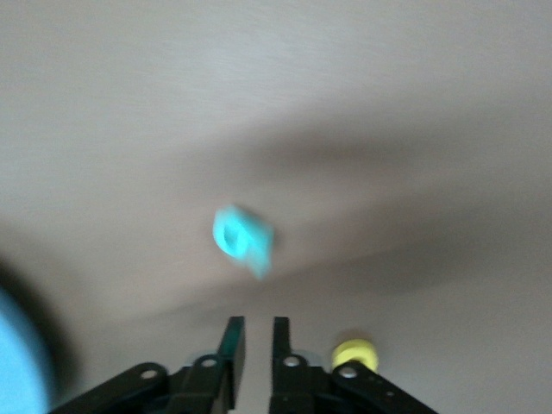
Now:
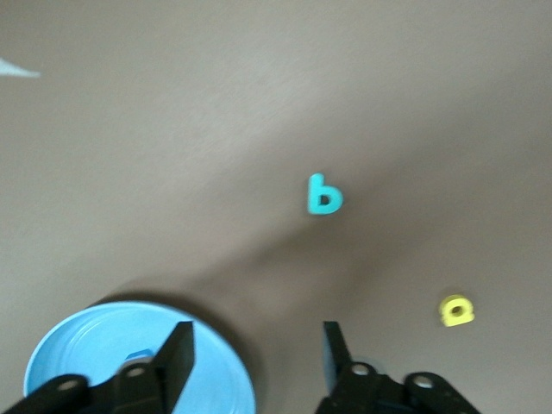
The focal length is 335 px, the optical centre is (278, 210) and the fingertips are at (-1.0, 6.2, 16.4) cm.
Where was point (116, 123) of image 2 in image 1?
out of view
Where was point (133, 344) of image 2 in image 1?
out of view
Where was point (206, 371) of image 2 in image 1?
out of view
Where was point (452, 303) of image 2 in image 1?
[350, 353]
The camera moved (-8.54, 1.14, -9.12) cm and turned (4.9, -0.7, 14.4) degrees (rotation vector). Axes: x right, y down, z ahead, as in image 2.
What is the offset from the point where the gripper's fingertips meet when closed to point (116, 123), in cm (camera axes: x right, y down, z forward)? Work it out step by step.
In image 1: out of view, so can't triangulate
Depth ≈ 25.8 cm
Right of the camera ≈ -12.6 cm
Down from the camera ≈ -6.8 cm
From the fingertips = (right, down, depth) − fingertips = (-12.6, -6.8, 25.8) − (-1.0, 6.2, 16.4) = (-11.6, -13.0, 9.4) cm
Between the fingers? no
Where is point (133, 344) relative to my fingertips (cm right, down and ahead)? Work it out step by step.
In image 1: out of view, so can't triangulate
Depth ≈ 29.2 cm
Right of the camera ≈ -12.8 cm
Down from the camera ≈ 11.8 cm
From the fingertips = (right, down, depth) − fingertips = (-12.8, 11.8, 29.2) − (-1.0, 6.2, 16.4) = (-11.8, 5.6, 12.8) cm
Between the fingers? no
